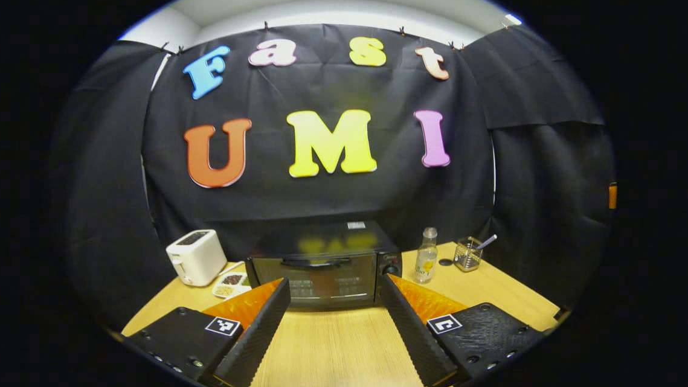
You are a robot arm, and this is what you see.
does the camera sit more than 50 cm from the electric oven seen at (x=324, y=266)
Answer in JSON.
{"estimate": false}

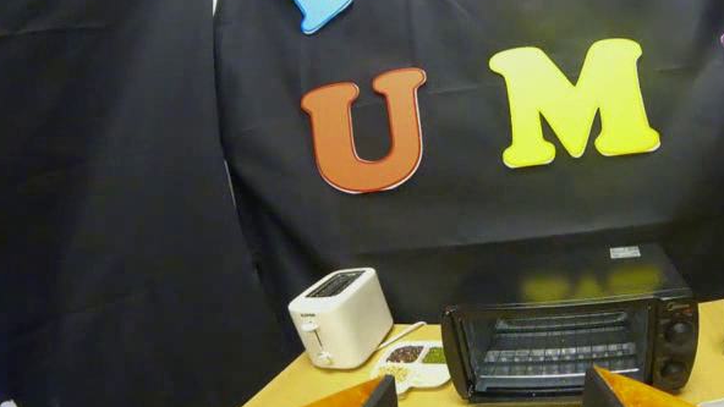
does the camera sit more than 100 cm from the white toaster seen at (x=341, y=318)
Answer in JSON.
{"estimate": false}

